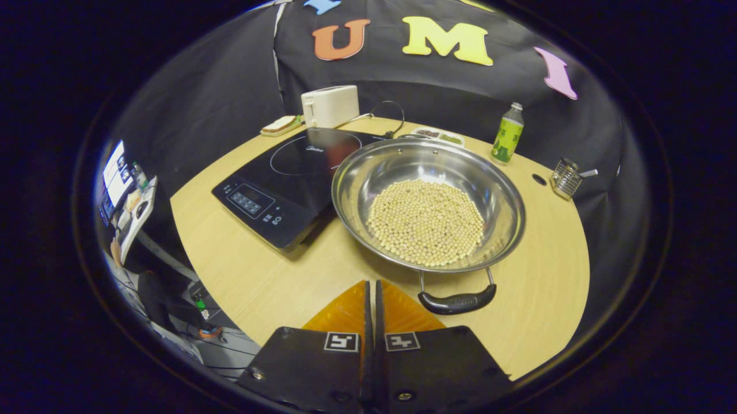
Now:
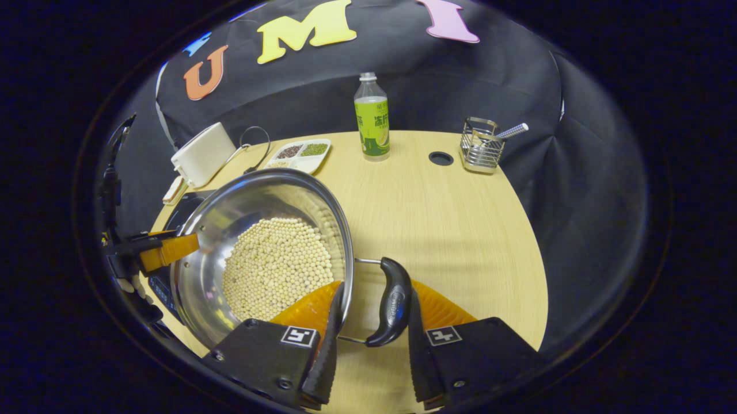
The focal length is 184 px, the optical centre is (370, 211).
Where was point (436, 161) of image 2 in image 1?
[536, 180]
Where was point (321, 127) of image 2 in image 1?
[444, 125]
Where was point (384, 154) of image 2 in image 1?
[506, 162]
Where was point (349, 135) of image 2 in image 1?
[472, 139]
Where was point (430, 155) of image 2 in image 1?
[532, 175]
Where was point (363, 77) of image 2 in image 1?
[514, 105]
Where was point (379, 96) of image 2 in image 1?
[518, 122]
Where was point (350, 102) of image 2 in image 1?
[476, 114]
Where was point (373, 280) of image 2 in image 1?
hidden
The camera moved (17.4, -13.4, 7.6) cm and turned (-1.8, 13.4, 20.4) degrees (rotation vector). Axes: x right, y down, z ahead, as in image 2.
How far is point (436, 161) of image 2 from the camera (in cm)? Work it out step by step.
Match in image 1: (536, 180)
Lens distortion: too large to triangulate
Depth ~ 37.2 cm
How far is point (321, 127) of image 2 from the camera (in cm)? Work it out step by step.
Match in image 1: (444, 125)
Lens distortion: too large to triangulate
Depth ~ 58.7 cm
